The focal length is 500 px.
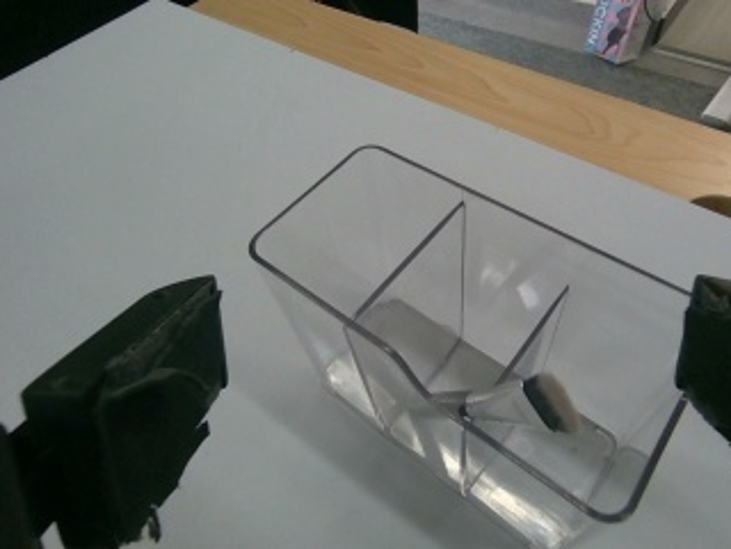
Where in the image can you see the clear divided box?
(469, 344)

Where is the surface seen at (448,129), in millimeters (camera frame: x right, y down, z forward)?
(57, -99, 336)

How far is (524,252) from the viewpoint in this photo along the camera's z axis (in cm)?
16.0

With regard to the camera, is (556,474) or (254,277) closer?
(556,474)

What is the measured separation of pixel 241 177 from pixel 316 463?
198mm

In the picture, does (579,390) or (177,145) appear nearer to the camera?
(579,390)

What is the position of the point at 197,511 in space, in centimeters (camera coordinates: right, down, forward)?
(-7.0, 9.9, 21.3)

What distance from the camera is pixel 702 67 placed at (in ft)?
4.473

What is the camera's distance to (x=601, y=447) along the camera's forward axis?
0.200 metres

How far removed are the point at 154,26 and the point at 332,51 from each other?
17.2 cm

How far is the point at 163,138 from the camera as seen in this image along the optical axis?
14.70 inches

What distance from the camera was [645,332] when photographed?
145mm

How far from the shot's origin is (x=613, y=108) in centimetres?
35.6

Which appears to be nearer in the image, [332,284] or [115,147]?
[332,284]

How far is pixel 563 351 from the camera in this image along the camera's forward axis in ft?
0.605

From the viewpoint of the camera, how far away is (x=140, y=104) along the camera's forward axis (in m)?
0.404

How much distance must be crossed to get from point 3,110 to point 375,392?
16.74 inches

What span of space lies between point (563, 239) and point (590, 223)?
0.482 feet
